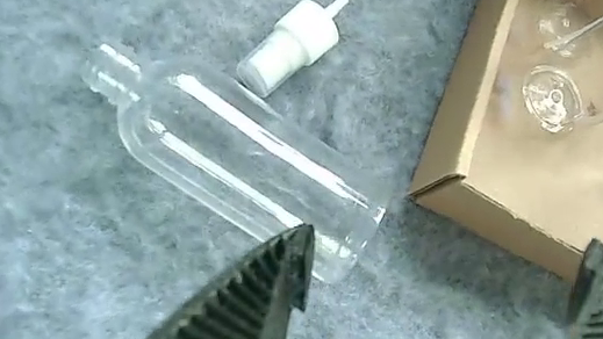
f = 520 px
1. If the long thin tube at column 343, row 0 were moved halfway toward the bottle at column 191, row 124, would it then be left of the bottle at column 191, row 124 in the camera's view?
no
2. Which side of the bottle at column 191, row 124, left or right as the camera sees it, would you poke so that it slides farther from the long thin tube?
right
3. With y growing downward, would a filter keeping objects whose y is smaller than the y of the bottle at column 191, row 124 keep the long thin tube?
yes
